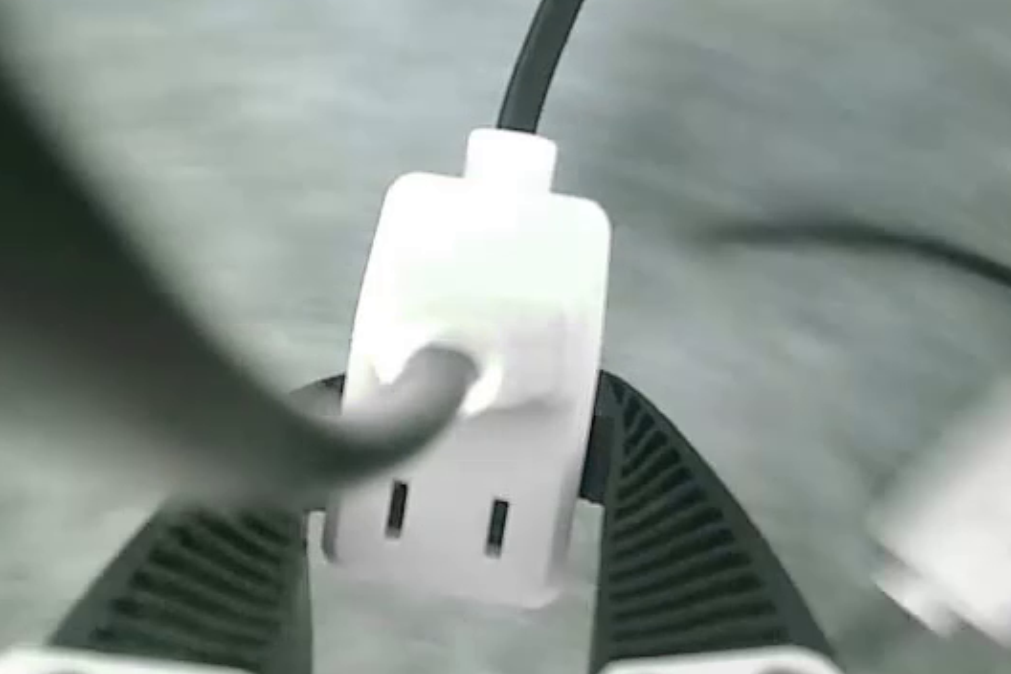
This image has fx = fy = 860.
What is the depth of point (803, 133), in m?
0.190
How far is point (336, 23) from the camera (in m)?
0.187
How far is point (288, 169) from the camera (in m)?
0.191
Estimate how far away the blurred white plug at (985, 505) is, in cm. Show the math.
Real size ≈ 5.2 cm
Edges: (985, 393), (985, 634)
Size in the image = 634 − 393 = 241 px
Depth = focal length × real size ÷ size in the image = 860 × 5.2 ÷ 241 = 18.6 cm
